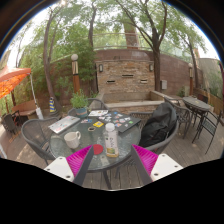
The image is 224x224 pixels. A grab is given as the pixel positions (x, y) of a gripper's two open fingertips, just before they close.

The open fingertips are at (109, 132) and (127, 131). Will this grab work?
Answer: No

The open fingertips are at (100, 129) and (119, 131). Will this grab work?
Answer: Yes

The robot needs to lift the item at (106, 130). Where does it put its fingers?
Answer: [[100, 130], [118, 130]]

